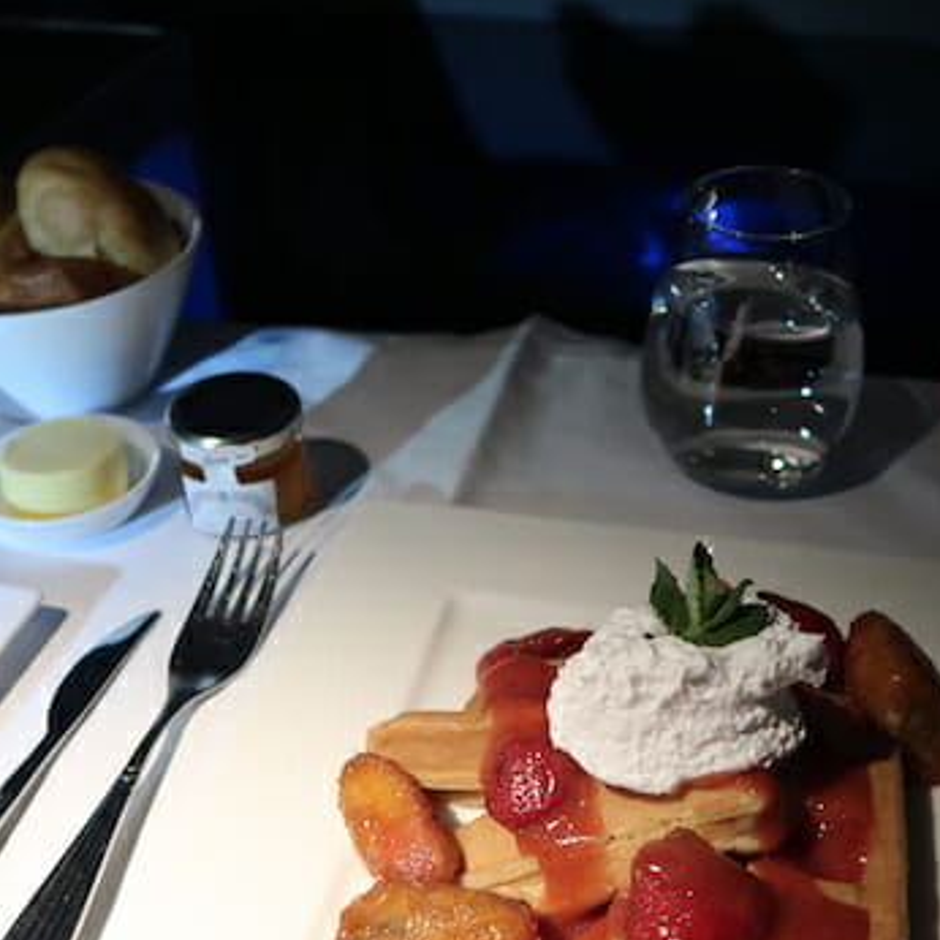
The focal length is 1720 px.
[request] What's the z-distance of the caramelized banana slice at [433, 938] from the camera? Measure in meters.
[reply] Roughly 0.415 meters.
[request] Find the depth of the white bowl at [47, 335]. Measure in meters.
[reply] About 0.574 meters from the camera.
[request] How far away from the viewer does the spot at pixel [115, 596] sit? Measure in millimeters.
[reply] It's 542 millimeters away.
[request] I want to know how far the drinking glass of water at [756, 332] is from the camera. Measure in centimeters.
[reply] Maybe 55.3 centimeters.
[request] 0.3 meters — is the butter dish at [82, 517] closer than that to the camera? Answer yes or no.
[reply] no
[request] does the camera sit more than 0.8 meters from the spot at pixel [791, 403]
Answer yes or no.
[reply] no
